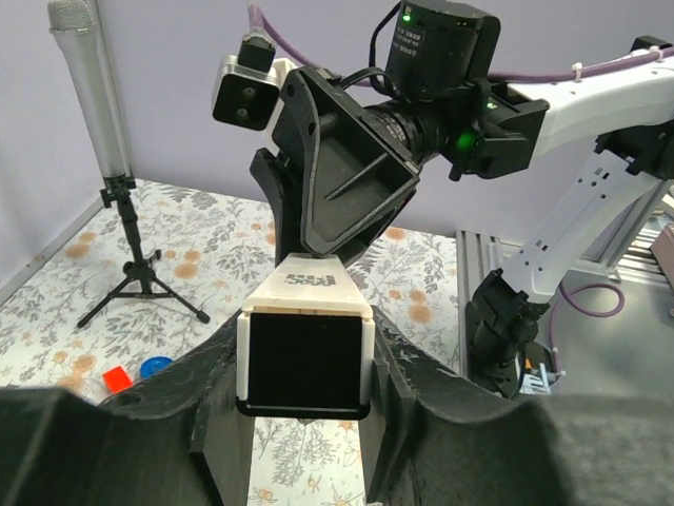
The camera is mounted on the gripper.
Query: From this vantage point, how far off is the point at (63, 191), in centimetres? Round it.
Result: 82 cm
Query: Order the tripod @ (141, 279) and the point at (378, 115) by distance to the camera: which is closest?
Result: the point at (378, 115)
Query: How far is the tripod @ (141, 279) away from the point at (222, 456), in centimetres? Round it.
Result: 66 cm
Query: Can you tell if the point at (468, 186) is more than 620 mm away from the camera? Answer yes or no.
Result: yes
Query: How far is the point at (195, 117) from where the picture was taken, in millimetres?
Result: 893 mm
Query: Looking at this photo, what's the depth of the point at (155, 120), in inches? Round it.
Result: 36 in
